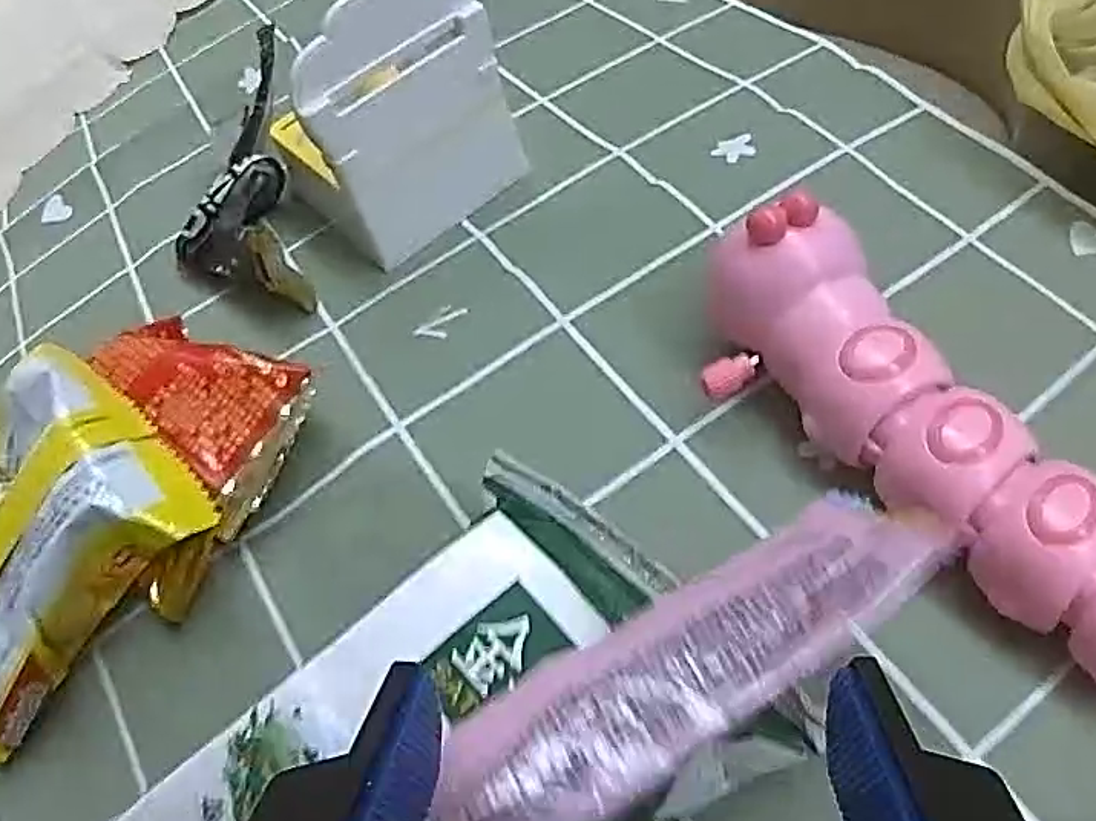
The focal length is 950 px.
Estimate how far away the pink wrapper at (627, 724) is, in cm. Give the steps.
Real span ≈ 2.6 cm
Edge pixels: (572, 652), (672, 782)
Apparent span = √((672 − 572)² + (782 − 652)²) = 164 px
Distance = focal length × real span ÷ apparent span = 950 × 2.6 ÷ 164 = 15.1 cm
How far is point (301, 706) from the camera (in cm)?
16.2
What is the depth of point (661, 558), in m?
0.205
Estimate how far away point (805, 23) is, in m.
0.884
